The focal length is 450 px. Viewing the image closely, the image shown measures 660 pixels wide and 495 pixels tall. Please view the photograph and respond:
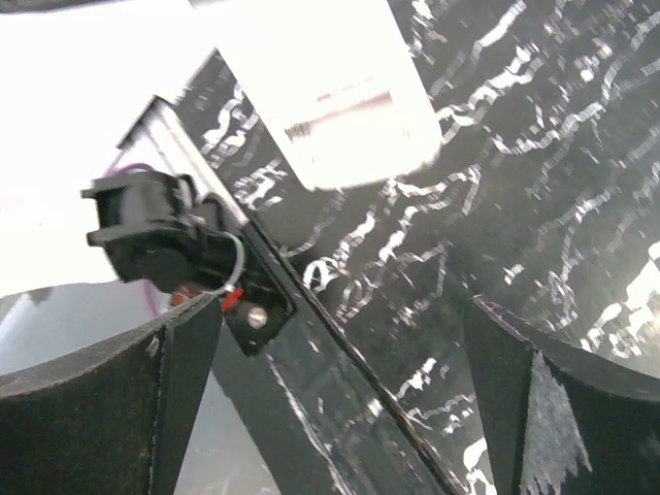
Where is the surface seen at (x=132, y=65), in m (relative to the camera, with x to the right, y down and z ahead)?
(-0.256, -0.237, 0.600)

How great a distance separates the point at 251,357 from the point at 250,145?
9.37 inches

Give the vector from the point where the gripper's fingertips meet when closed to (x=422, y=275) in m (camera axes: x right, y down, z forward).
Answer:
(0.072, 0.004, 0.208)

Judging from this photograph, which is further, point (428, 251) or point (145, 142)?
point (145, 142)

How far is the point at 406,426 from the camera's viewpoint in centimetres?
33.5

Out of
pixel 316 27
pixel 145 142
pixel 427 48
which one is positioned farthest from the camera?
pixel 145 142

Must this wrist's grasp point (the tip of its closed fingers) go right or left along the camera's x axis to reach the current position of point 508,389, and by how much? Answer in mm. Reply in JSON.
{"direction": "right", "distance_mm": 39}

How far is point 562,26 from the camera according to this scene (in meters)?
0.349

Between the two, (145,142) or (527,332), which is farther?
(145,142)

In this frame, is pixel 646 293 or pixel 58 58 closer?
pixel 646 293

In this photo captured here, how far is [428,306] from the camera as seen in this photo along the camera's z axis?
34.7 cm

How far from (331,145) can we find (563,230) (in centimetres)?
23.7

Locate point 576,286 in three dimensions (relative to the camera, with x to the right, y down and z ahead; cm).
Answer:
(16.8, 2.6, 29.2)

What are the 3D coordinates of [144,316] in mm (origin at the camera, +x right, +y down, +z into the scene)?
(-215, 80, 537)

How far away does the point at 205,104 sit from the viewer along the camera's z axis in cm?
59.1

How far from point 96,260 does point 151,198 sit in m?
0.063

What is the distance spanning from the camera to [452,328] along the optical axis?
1.089 feet

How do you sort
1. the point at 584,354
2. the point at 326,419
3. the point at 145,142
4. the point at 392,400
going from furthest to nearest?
1. the point at 145,142
2. the point at 326,419
3. the point at 392,400
4. the point at 584,354

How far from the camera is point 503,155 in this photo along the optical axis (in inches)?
13.66

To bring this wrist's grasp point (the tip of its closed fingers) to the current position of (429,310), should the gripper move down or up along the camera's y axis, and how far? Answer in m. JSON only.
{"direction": "down", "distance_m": 0.031}

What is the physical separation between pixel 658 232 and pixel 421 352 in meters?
0.182

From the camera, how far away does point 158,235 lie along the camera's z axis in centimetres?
35.7

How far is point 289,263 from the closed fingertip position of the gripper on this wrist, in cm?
29.2

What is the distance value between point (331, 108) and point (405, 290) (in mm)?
251

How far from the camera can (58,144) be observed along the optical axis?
618 mm

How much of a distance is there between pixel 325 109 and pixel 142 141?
591mm

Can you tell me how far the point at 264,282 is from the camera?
1.458ft
